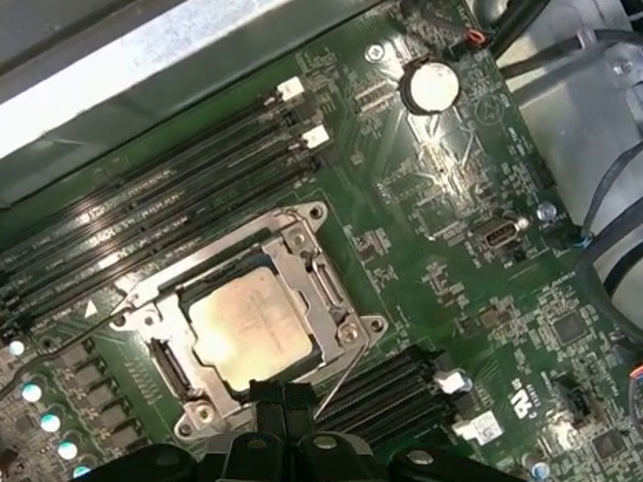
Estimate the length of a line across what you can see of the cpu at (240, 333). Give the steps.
Real size ≈ 4.5 cm
Opposite edges: (198, 355), (294, 307)
Size in the image = sqrt((294 - 198)^2 + (355 - 307)^2) = 107 px
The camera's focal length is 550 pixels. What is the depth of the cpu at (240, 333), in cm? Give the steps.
Distance from the camera = focal length * real size / size in the image = 550 * 4.5 / 107 = 23.1 cm
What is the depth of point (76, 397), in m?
0.234
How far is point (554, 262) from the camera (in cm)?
23.8
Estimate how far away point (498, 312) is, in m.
0.239
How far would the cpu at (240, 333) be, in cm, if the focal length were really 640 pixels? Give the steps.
Distance from the camera = focal length * real size / size in the image = 640 * 4.5 / 107 = 26.9 cm
